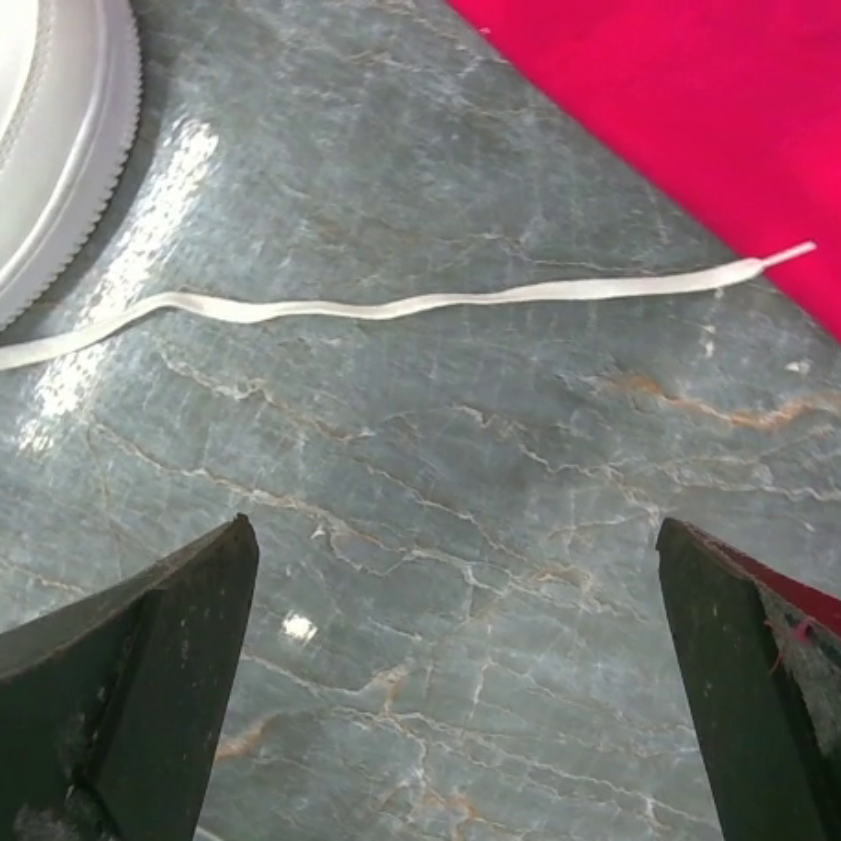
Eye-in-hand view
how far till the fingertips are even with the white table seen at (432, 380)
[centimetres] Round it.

No white table in view, so I can't say.

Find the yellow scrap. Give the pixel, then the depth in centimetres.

I can't see the yellow scrap here.

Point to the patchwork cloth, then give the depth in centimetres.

I don't see any patchwork cloth in this image.

